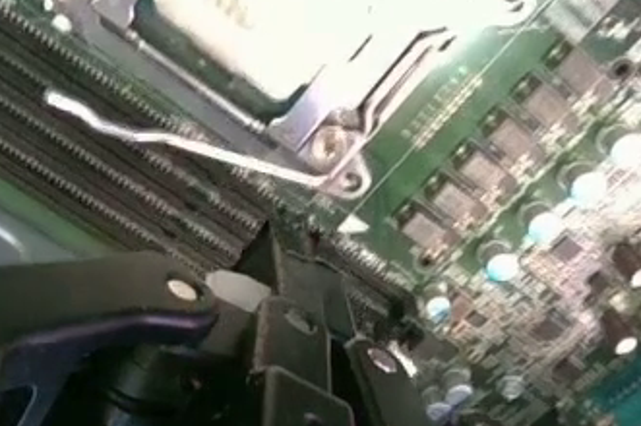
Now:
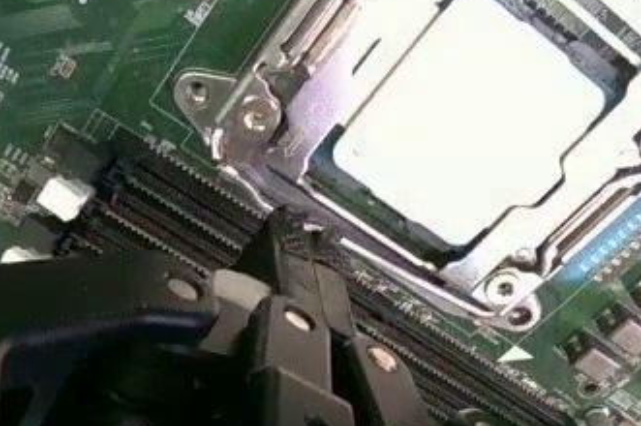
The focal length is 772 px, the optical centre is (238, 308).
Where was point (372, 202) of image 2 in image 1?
[199, 57]
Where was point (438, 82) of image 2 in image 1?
out of view
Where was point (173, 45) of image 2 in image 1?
out of view
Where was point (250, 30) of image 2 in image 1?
out of view
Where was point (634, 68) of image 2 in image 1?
out of view
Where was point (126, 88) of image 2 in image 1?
out of view
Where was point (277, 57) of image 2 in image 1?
out of view
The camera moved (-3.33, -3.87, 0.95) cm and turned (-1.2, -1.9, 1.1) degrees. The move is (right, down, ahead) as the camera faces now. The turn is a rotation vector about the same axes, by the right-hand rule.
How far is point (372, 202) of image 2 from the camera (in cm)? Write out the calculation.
Same point in image 1: (199, 57)
Lens distortion: small
Corrected for the turn = (199, 57) rotated by (1.2, 1.9, -1.1) degrees = (219, 40)
Shift in y = 40 - 202 = -162 px
Pixels from centre = 40 - 308 = -268 px
Depth = (focal length · move down - pixels from centre · move ahead) / shift = (772 · (-3.87) - (-268) · 0.95) / (-162) = (-2987.64 - (-254.6)) / (-162) = -2733.04 / (-162) = 16.9 cm
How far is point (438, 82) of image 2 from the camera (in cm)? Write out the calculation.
Same point in image 1: out of view, so can't triangulate
Depth ≈ 14.8 cm
